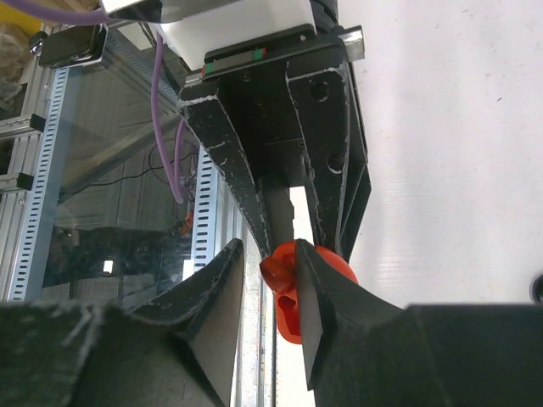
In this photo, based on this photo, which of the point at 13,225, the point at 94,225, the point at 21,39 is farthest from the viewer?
the point at 21,39

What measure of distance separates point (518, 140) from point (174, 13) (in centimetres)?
39.3

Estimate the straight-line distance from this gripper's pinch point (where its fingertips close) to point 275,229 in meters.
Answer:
0.02

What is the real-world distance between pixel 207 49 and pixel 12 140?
2.464ft

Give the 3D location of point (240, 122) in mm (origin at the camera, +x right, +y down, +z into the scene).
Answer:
(-15, -39, 153)

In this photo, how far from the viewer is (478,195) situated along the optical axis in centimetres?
36.3

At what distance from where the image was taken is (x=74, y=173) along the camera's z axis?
2.075ft

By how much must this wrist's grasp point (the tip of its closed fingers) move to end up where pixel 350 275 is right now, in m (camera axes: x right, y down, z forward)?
(0.035, 0.012, -0.007)

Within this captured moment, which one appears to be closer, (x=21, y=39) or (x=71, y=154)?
(x=71, y=154)

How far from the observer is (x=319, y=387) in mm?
82

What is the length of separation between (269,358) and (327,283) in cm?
35.1

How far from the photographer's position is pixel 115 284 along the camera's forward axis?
0.51 meters

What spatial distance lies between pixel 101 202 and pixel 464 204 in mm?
567

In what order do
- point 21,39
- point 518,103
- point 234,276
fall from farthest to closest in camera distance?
point 21,39, point 518,103, point 234,276

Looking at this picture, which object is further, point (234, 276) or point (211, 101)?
point (211, 101)

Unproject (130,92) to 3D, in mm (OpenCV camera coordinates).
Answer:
(-279, -221, 642)

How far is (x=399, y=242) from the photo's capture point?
0.38 meters

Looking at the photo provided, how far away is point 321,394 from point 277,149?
12.2 cm

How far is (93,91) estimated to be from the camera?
2.227 ft

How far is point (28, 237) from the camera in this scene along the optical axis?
59.6 cm

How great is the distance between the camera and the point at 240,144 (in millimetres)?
149

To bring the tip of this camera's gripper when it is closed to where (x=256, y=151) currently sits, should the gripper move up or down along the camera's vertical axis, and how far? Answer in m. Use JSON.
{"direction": "up", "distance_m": 0.045}

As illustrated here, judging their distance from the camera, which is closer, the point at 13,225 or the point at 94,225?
the point at 94,225

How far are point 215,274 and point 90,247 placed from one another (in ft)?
1.78

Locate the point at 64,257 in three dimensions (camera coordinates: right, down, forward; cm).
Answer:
(-36.2, 9.0, 57.0)

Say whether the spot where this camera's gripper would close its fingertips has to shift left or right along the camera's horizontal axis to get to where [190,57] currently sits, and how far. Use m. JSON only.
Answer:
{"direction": "left", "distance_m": 0.035}

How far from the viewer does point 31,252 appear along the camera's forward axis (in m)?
0.58
